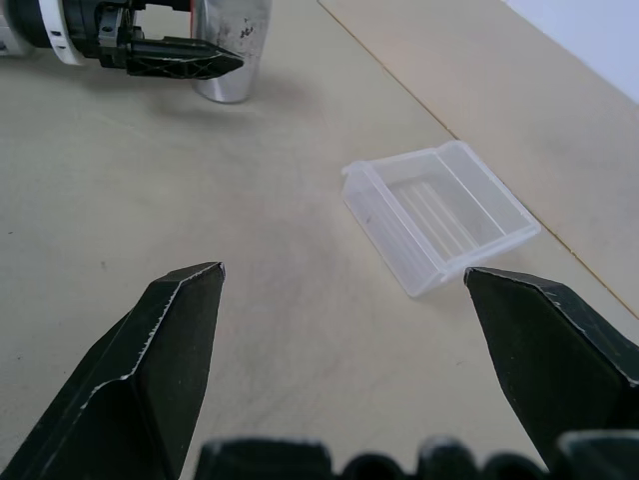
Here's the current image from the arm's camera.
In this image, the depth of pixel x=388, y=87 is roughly 401 millimetres.
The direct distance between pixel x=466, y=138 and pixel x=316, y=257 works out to 227 millimetres.
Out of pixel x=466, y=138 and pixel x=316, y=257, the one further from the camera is pixel x=466, y=138.
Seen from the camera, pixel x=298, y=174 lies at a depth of 294 millimetres.
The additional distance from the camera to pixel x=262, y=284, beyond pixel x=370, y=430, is 33 millimetres.
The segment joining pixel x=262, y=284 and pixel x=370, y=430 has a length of 98 millimetres.
